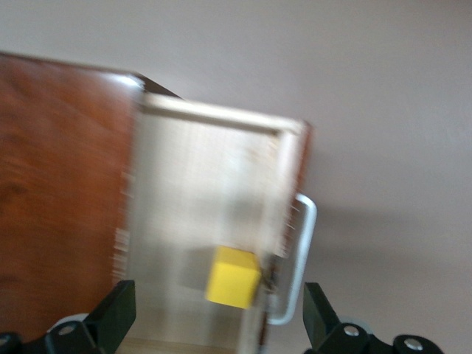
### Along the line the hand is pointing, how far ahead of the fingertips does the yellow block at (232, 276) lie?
143 millimeters or so.

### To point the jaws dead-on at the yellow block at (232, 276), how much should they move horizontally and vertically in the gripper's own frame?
You'd move 4 millimeters right and 56 millimeters down.

